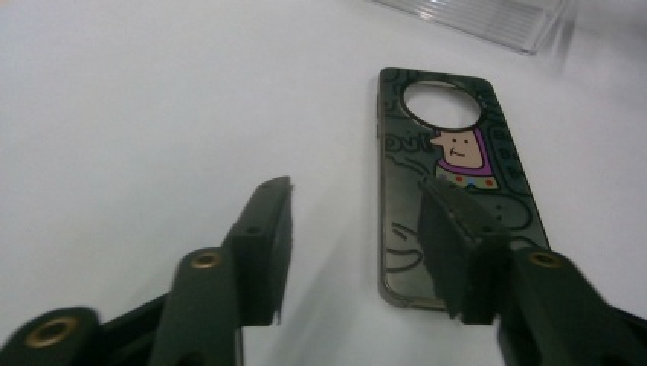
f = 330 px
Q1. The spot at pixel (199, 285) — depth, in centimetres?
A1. Looks like 6.1 centimetres.

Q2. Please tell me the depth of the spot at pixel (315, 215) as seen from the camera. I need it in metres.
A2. The depth is 0.169 metres.

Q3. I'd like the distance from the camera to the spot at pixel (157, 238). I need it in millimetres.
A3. The camera is 156 millimetres from the spot at pixel (157, 238).

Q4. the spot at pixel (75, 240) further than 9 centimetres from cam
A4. Yes.

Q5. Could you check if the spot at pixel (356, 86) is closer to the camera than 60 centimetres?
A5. Yes.

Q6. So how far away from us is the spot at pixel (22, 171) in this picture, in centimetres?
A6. I'd say 17.4 centimetres.

